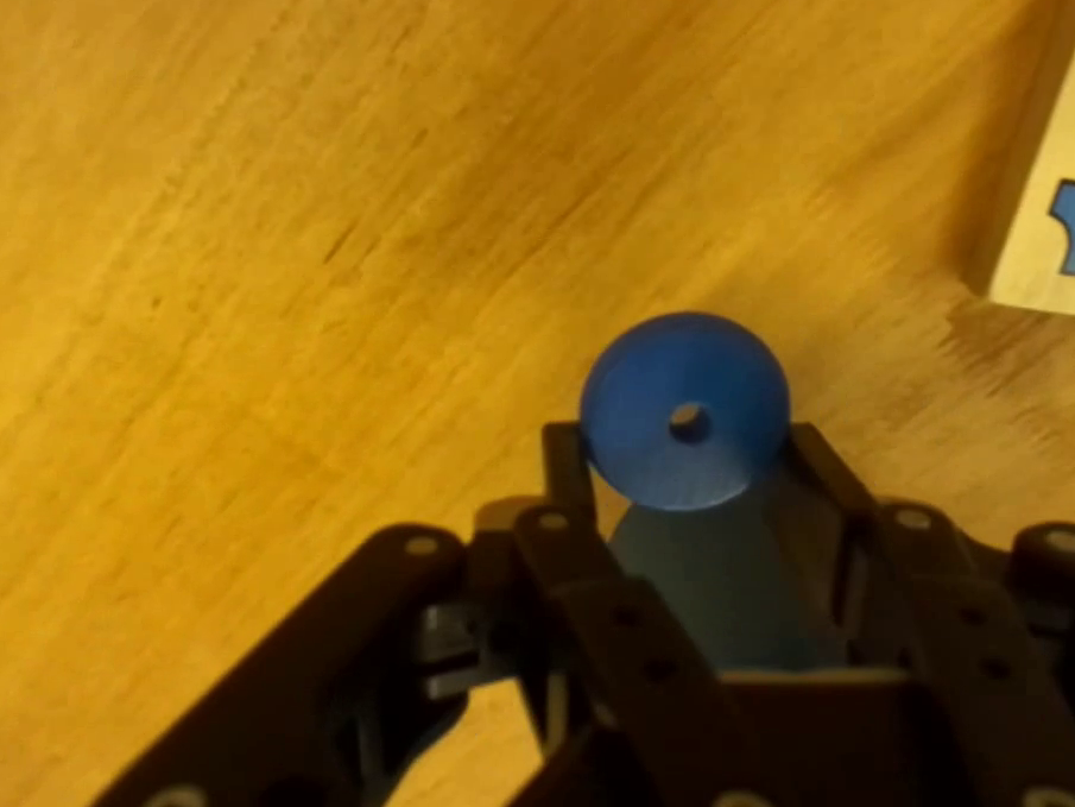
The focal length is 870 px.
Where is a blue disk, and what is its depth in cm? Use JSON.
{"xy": [688, 397], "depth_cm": 16.1}
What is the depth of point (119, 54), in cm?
18.6
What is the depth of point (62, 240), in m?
0.204
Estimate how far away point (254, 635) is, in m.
0.252
